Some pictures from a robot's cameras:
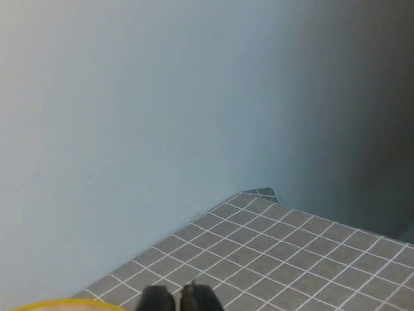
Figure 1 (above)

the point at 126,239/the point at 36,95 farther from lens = The point at 126,239
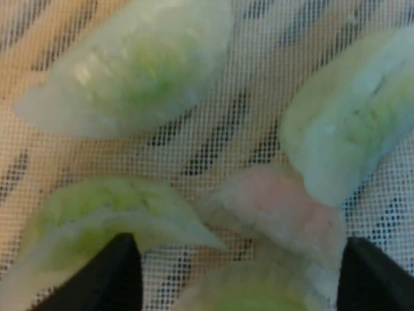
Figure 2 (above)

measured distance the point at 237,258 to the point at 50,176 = 5.8 centimetres
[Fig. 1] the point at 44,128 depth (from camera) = 73.1 centimetres
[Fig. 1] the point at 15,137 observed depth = 70.2 centimetres
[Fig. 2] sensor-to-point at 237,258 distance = 13.1 centimetres
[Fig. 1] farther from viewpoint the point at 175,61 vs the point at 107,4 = The point at 175,61
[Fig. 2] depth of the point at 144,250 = 13.0 centimetres
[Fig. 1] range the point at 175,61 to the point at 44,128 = 24.8 centimetres
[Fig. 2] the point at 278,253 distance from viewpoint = 12.9 centimetres
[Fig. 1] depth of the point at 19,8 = 67.1 centimetres
